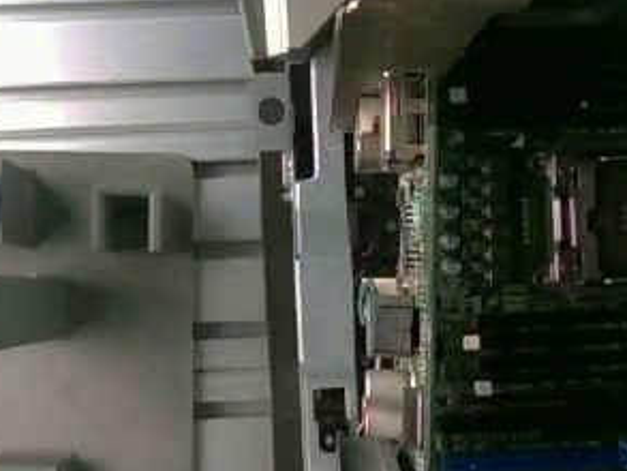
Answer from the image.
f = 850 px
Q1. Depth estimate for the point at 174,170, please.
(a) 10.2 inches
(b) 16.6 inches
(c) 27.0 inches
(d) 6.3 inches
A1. (b) 16.6 inches

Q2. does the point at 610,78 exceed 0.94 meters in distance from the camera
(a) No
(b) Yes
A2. (a) No

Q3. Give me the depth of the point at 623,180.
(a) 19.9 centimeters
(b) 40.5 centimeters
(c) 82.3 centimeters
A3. (b) 40.5 centimeters

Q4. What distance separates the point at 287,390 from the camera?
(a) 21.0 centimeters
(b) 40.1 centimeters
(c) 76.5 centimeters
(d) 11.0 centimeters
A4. (b) 40.1 centimeters

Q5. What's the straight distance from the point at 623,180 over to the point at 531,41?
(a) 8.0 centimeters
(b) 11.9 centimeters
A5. (a) 8.0 centimeters

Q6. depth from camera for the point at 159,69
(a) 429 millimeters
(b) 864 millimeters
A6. (a) 429 millimeters

